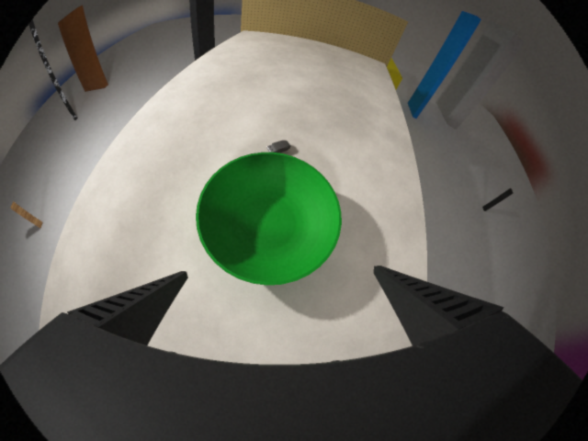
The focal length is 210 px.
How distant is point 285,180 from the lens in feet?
0.829

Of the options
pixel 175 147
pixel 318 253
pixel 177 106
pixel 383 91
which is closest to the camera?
pixel 318 253

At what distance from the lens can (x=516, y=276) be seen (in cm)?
104.5

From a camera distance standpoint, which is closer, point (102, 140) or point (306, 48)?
point (306, 48)

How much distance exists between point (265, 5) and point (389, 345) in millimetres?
982

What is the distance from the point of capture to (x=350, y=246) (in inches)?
9.67

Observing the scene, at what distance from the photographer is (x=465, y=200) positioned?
1.220 m

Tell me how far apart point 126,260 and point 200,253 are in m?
0.105

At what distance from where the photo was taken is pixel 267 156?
23.7 cm

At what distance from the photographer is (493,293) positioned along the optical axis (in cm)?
93.3

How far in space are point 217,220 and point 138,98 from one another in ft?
6.054

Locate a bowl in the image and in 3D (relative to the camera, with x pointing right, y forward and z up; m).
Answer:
(268, 219), at (-0.030, 0.239, 0.002)

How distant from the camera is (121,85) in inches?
48.49

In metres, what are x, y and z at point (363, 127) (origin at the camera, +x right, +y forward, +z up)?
(0.132, 0.349, 0.178)

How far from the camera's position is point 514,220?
4.418 feet

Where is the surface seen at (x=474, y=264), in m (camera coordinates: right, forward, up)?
(1.234, 0.999, -0.298)

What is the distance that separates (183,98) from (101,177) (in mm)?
218

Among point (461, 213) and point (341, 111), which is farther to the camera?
point (461, 213)

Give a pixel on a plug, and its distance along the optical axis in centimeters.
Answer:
(278, 146), 28.2 centimeters
